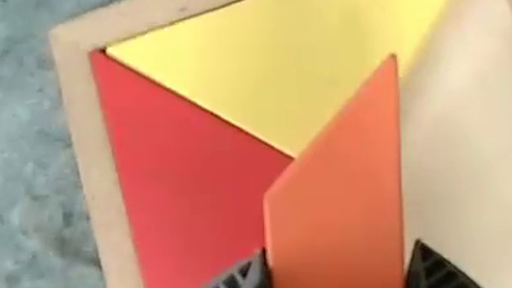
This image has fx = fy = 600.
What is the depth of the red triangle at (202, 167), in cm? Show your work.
Actual span ≈ 4.1 cm
Edges: (121, 187), (276, 150)
Span in pixels = √((276 − 121)² + (187 − 150)²) = 159 px
Depth = focal length × actual span / span in pixels = 600 × 4.1 / 159 = 15.5 cm
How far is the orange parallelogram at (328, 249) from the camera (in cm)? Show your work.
Actual span ≈ 2.7 cm
Edges: (265, 252), (403, 247)
Span in pixels = √((403 − 265)² + (252 − 247)²) = 138 px
Depth = focal length × actual span / span in pixels = 600 × 2.7 / 138 = 11.7 cm
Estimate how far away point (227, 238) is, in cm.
14.9
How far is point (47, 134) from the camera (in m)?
0.17
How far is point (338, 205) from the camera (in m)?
0.12
